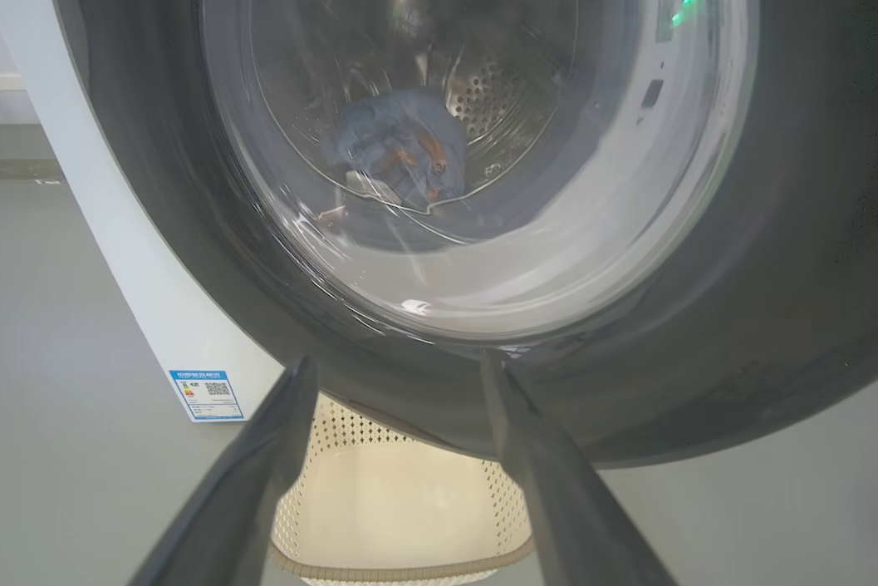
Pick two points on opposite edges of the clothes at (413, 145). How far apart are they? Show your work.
Physical span ≈ 14.0 cm
Endpoints: (335, 124), (465, 160)
Span in the image = √((465 - 335)² + (160 - 124)²) = 135 px
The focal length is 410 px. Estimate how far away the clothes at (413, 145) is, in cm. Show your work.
Distance = focal length · physical span / span in the image = 410 · 14.0 / 135 = 42.5 cm
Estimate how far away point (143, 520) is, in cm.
44.1
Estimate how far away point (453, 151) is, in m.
0.433
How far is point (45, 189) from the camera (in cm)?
90.9
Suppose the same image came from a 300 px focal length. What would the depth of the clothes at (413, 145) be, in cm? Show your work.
Distance = focal length · physical span / span in the image = 300 · 14.0 / 135 = 31.1 cm
